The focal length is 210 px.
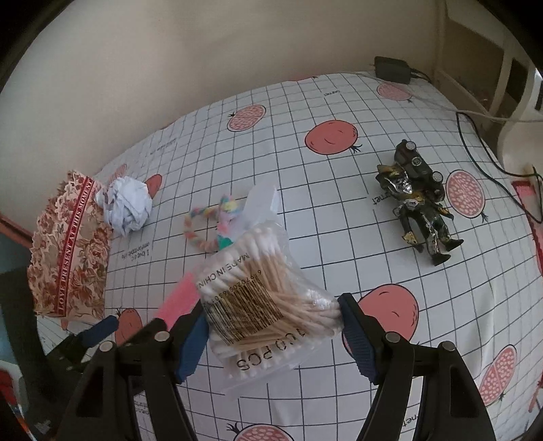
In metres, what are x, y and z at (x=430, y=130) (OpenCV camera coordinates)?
(0.221, -0.153, 0.205)

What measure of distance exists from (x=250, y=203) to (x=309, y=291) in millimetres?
125

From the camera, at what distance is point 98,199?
22.2cm

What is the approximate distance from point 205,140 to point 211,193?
117 mm

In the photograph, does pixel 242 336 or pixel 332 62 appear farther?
pixel 332 62

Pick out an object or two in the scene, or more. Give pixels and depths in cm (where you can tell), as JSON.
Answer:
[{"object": "bench", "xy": [305, 209], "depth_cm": 20.6}, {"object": "black adapter", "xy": [392, 69]}]

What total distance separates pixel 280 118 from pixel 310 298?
0.271 m

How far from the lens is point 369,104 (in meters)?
0.247

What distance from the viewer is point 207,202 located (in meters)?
0.244

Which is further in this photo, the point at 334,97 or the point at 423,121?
the point at 334,97

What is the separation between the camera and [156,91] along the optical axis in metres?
0.337

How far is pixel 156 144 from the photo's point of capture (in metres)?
0.353

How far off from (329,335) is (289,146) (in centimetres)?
22.3

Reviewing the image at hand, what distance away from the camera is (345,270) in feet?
0.569

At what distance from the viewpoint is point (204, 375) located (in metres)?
0.166

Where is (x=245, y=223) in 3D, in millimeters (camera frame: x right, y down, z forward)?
(-26, -14, 191)

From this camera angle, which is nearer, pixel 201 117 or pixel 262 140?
pixel 262 140

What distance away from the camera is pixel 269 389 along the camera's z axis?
149 millimetres
